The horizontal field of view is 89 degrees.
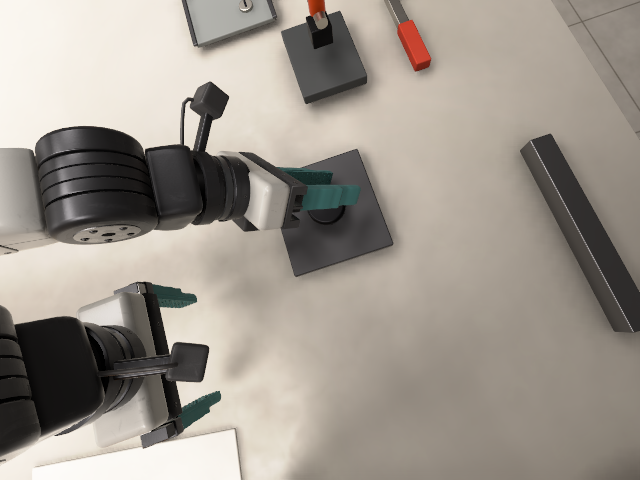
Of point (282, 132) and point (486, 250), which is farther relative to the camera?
point (282, 132)

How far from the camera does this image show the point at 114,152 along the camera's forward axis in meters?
0.243

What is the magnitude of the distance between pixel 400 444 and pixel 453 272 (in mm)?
224

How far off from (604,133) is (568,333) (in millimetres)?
284

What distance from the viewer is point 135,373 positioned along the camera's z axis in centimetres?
21.6

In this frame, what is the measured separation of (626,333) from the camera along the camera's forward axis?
0.399 m

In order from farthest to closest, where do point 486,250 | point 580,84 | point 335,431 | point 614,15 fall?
1. point 614,15
2. point 580,84
3. point 486,250
4. point 335,431

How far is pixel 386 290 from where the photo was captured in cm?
44.1

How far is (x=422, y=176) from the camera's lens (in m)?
0.472

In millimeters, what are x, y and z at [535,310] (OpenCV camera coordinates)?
(274, 90, 416)

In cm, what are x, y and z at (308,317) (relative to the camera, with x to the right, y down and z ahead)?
(-1.6, 10.5, 44.4)

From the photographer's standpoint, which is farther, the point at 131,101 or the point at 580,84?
the point at 131,101

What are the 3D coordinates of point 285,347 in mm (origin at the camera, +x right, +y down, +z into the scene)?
(-46, 144, 438)

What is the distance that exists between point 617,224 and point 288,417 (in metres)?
0.496

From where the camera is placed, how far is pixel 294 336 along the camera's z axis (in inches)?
17.33

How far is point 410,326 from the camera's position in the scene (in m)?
0.427

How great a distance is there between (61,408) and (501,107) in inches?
23.06

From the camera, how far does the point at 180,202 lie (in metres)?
0.272

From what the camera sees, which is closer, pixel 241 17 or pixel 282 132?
pixel 282 132

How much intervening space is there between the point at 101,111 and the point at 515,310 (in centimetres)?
70.8

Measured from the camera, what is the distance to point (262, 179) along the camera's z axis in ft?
1.001

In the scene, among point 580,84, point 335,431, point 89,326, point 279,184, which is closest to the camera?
point 89,326

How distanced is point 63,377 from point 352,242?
326 millimetres
